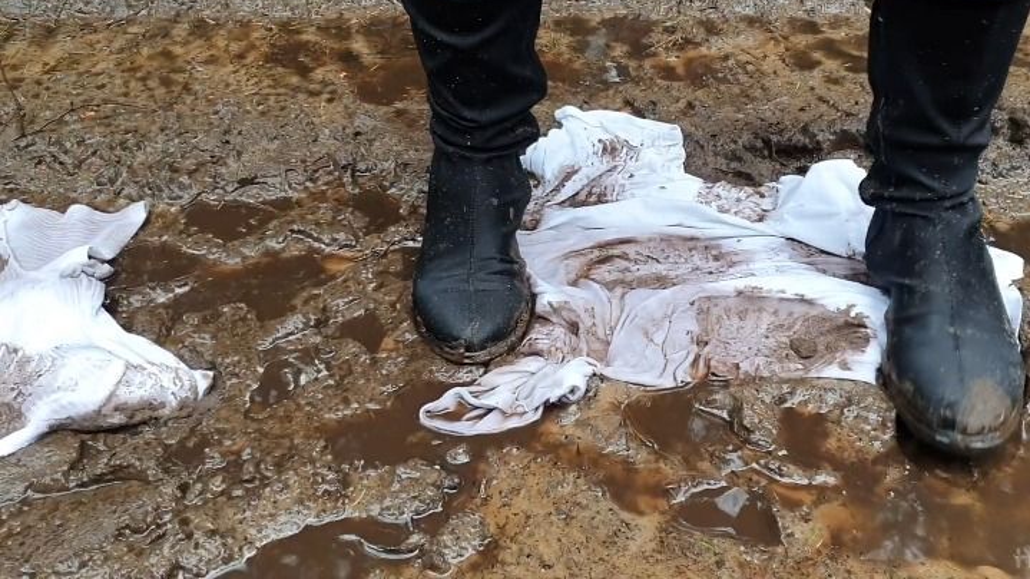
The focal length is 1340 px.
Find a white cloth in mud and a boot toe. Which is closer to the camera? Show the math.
White cloth in mud: at (678, 274), depth ~ 103.0 cm
Boot toe: at (957, 393), depth ~ 85.9 cm
Comparison: 85.9 < 103.0
Closer: boot toe
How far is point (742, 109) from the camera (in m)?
1.25
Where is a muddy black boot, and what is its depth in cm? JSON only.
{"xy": [473, 258], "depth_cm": 94.7}
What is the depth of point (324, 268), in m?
1.04
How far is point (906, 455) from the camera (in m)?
0.88
